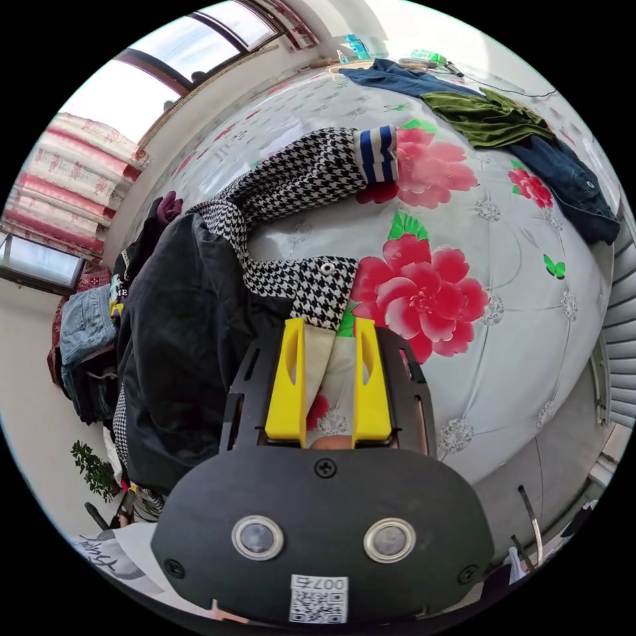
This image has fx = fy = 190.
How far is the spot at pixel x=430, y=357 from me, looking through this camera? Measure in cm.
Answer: 17.1 centimetres.
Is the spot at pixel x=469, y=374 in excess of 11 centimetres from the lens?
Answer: Yep.
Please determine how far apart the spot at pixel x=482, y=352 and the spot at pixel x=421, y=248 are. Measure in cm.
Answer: 13.4 centimetres.
